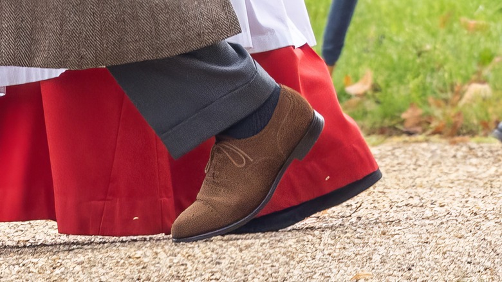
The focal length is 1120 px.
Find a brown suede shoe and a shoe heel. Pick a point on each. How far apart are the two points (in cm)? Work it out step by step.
Brown suede shoe: pixel (248, 170), depth: about 167.0 cm
Shoe heel: pixel (309, 137), depth: about 169.2 cm
Gap across the image: about 10.4 cm
Depth gap = 169.2 - 167.0 = 2.2 cm
Straight-line distance = sqrt(gap across the image^2 + depth gap^2) = sqrt(10.4^2 + 2.2^2) = 10.6 cm
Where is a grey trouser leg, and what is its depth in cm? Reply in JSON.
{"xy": [195, 93], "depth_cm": 157.7}
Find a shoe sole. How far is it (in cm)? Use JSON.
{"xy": [293, 156], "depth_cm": 169.0}
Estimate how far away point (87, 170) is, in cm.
185.6
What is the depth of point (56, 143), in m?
1.837
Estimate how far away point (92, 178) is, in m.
1.860
